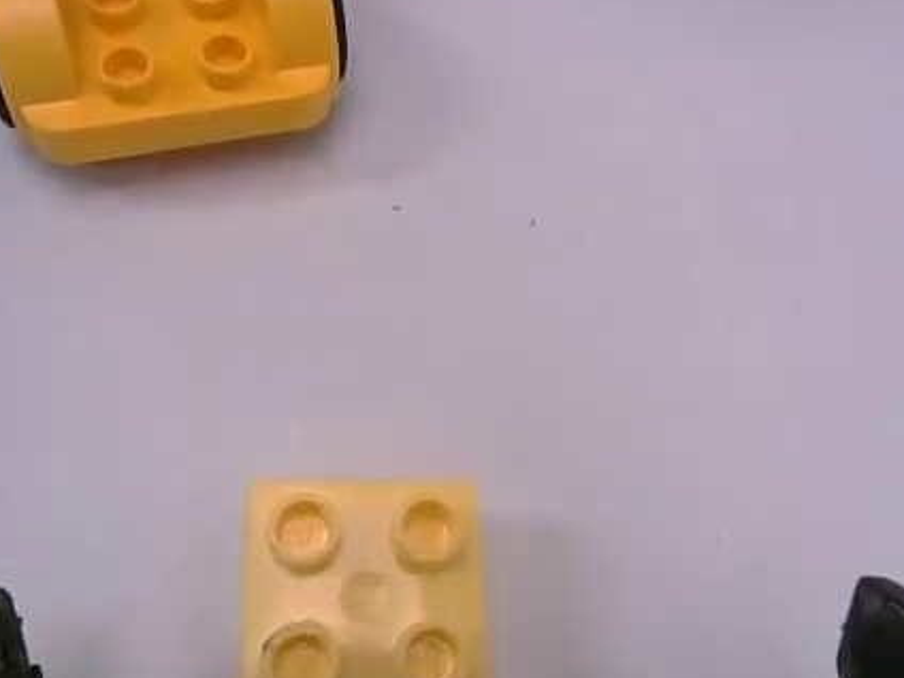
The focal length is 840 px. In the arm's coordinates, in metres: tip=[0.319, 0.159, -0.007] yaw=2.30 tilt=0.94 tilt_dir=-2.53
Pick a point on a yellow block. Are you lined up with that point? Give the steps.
Yellow block: at (365, 659)
Where the gripper would land, going straight down: (424, 641)
Offset right in the picture ≈ -0.008 m
Offset up in the picture ≈ -0.003 m
Picture right, in the arm's axes = (cos(yaw), sin(yaw)) = (cos(2.30), sin(2.30)) = (-0.666, 0.746)
Picture up, in the arm's axes = (-sin(yaw), cos(yaw)) = (-0.746, -0.666)
Move = offset right * picture right + offset up * picture up = -0.008 * (-0.666, 0.746) + (-0.003) * (-0.746, -0.666) = (0.008, -0.004) m
New position = tip + move = (0.319, 0.159) + (0.008, -0.004) = (0.327, 0.155) m
Length of the move = sqrt(0.008^2 + (-0.004)^2) = 0.009 m
Lined up (within 0.02 m)? 0.009 < 0.02, so yes
